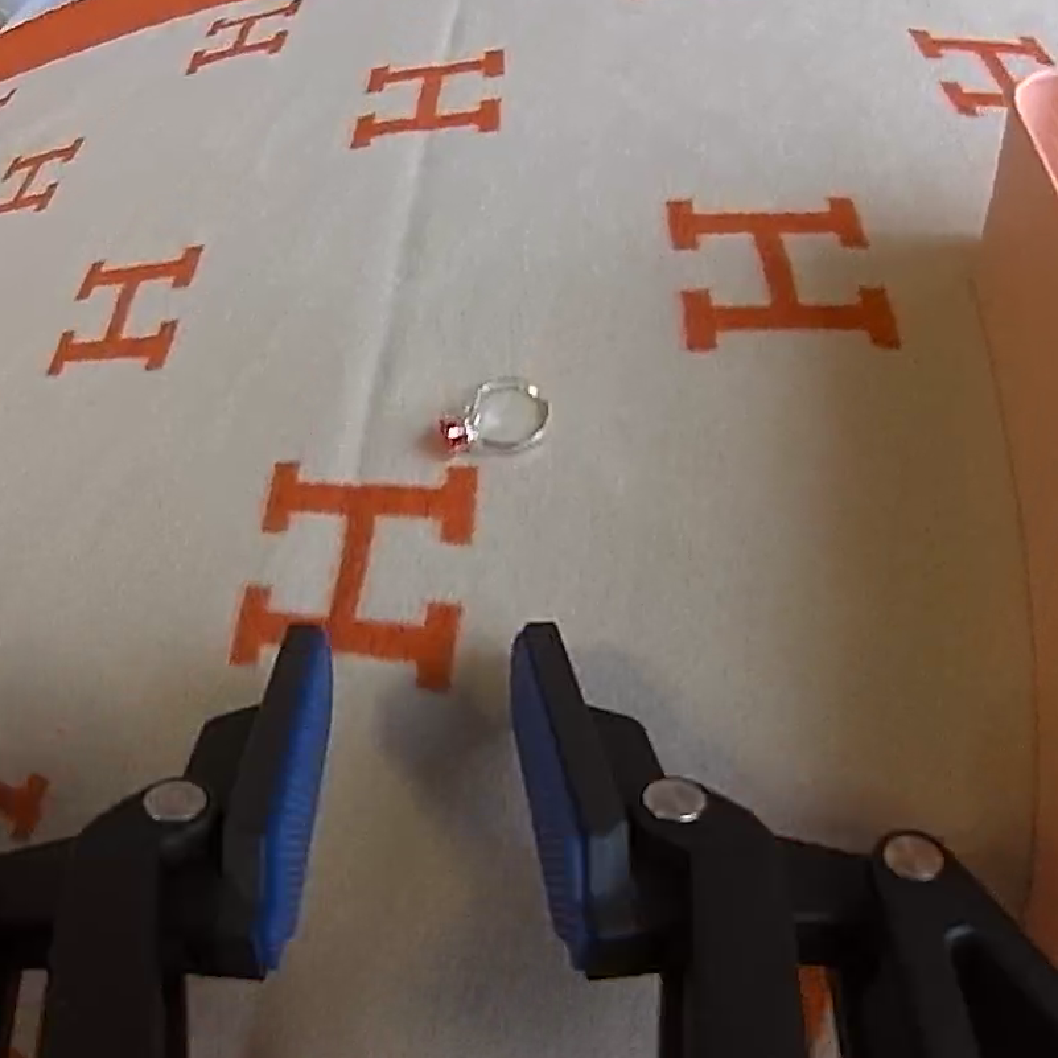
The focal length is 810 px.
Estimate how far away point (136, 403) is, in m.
0.199
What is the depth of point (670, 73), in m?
0.206
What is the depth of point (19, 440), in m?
0.208
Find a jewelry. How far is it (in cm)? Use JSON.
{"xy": [507, 411], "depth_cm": 16.3}
